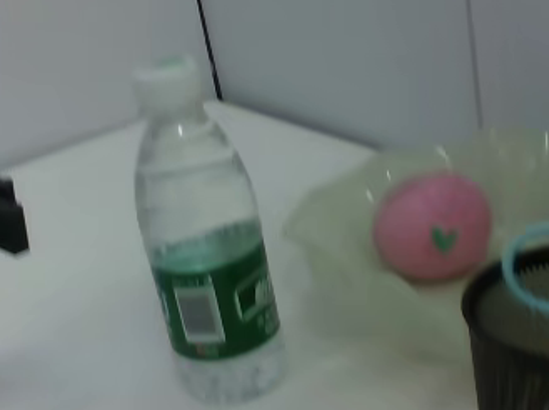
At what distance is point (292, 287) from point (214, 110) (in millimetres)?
409

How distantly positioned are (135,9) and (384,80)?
308 mm

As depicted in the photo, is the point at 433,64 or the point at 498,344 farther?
the point at 433,64

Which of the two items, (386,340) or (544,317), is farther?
(386,340)

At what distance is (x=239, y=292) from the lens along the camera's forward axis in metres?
0.495

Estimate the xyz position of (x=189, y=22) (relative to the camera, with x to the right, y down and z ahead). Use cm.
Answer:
(-8.6, -18.5, 101.8)

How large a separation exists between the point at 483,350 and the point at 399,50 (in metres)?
0.431

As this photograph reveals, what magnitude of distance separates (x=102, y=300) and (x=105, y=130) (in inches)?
14.67

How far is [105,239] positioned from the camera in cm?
75.5

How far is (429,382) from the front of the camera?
1.679 ft

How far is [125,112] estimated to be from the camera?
3.311 ft

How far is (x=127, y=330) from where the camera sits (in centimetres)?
61.6

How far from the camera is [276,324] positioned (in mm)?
524

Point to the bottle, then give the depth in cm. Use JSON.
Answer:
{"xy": [206, 259], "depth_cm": 48.7}

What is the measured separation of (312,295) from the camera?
617 mm

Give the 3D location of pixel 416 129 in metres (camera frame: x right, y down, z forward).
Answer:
(0.108, -0.058, 0.778)

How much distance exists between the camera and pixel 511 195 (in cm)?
63.6

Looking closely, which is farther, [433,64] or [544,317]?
[433,64]
